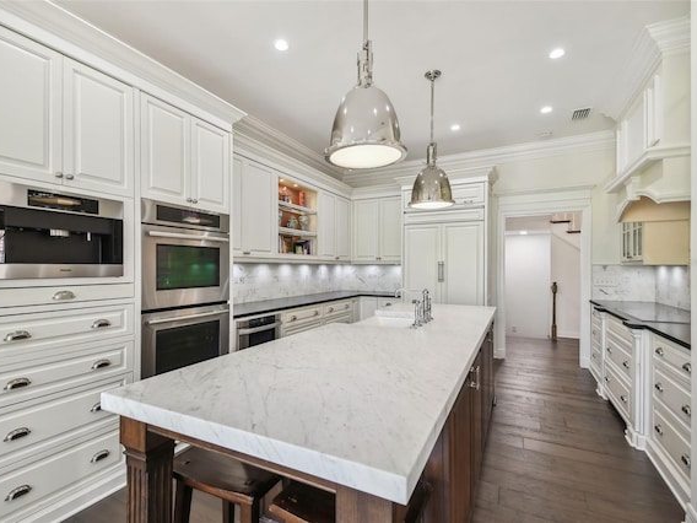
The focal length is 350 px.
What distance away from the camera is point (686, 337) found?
7.13ft

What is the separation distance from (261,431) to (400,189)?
4.78 m

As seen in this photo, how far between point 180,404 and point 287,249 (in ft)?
11.6

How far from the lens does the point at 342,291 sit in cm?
581

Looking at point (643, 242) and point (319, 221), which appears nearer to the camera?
point (643, 242)

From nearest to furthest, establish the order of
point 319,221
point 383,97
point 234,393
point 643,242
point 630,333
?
point 234,393 < point 383,97 < point 630,333 < point 643,242 < point 319,221

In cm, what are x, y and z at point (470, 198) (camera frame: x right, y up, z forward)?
(155, 81, 457)

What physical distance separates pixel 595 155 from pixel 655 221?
163 cm

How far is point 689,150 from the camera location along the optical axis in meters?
2.52

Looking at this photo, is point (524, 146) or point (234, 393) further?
point (524, 146)

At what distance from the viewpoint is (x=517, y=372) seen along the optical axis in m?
4.49

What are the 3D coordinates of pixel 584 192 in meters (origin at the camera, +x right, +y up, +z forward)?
(2.99, 0.88, 4.59)

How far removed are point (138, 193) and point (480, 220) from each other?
3.80 meters

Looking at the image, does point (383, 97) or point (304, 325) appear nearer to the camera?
point (383, 97)

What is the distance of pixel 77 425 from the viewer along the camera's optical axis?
6.22 feet

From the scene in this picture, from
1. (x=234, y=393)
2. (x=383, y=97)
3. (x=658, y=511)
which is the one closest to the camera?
(x=234, y=393)

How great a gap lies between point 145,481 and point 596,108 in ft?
15.3

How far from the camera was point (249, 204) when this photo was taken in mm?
3564

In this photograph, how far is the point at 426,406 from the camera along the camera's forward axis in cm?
97

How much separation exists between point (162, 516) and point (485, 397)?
1.94 m

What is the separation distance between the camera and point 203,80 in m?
3.06

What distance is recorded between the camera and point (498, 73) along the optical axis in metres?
3.01

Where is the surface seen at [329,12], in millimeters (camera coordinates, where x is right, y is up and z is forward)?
(-125, 1574, 2239)
